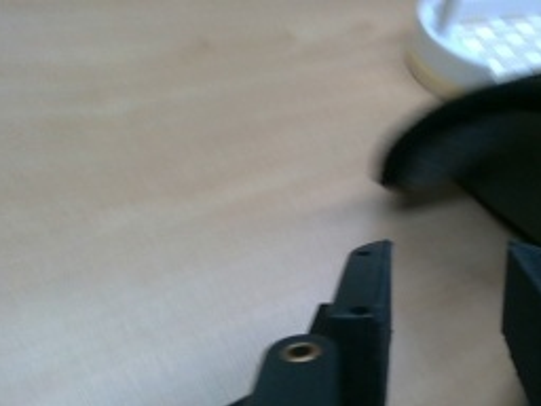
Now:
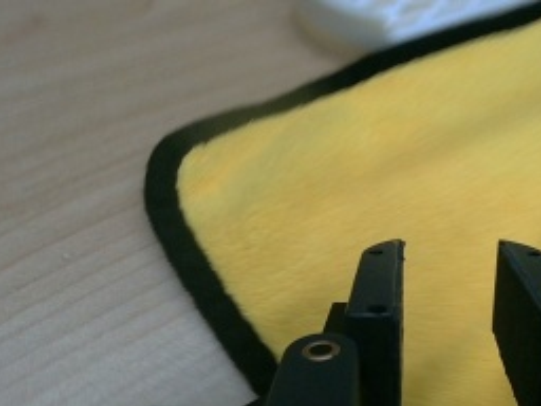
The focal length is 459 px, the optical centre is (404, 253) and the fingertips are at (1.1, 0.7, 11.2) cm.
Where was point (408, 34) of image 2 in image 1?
[510, 78]
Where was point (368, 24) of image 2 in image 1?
[475, 68]
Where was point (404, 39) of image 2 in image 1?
[503, 83]
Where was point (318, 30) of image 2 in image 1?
[426, 72]
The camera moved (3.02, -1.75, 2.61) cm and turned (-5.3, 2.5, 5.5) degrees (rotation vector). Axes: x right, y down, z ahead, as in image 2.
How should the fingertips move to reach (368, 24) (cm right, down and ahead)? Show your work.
Match in image 1: (475, 68)
Lens distortion: small
With the camera's turn undone = (475, 68) rotated by (5.3, -2.5, -5.5) degrees = (436, 12)
Parallax in x = 436 − 368 = 68 px
Pixels from centre = 436 − 404 = 32 px
Depth = (focal length × move right − pixels from centre × move ahead) ÷ parallax = (459 × 3.02 − 32 × 2.61) ÷ 68 = (1386.18 − 83.52) ÷ 68 = 1302.66 ÷ 68 = 19.2 cm
Right of the camera = (x − centre x) × depth ÷ focal length = (368 − 404) × 19.2 ÷ 459 = -1.5 cm
Down from the camera = (y − centre y) × depth ÷ focal length = (24 − 253) × 19.2 ÷ 459 = -9.6 cm
From the fingertips = (right, down, depth) − fingertips = (-1.5, -9.6, 19.2) − (1.1, 0.7, 11.2) = (-2.6, -10.3, 8.0) cm
If I closed now, would that point be between the fingertips? no
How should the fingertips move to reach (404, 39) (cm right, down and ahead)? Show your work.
Match in image 1: (503, 83)
Lens distortion: small
With the camera's turn undone = (503, 83) rotated by (5.3, -2.5, -5.5) degrees = (467, 26)
Parallax in x = 467 − 404 = 63 px
Pixels from centre = 467 − 404 = 63 px
Depth = (focal length × move right − pixels from centre × move ahead) ÷ parallax = (459 × 3.02 − 63 × 2.61) ÷ 63 = (1386.18 − 164.43) ÷ 63 = 1221.75 ÷ 63 = 19.4 cm
Right of the camera = (x − centre x) × depth ÷ focal length = (404 − 404) × 19.4 ÷ 459 = 0.0 cm
Down from the camera = (y − centre y) × depth ÷ focal length = (39 − 253) × 19.4 ÷ 459 = -9.0 cm
From the fingertips = (right, down, depth) − fingertips = (0.0, -9.0, 19.4) − (1.1, 0.7, 11.2) = (-1.1, -9.7, 8.2) cm
If I closed now, would that point be between the fingertips? no
